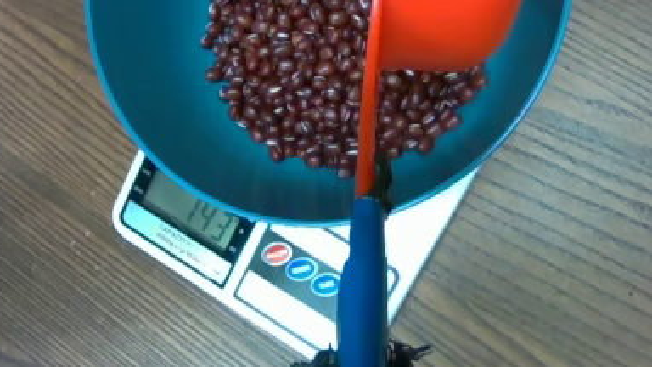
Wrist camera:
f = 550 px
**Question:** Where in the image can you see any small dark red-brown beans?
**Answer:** [289, 31]

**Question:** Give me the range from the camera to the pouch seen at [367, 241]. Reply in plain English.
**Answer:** I don't see any pouch in this image.

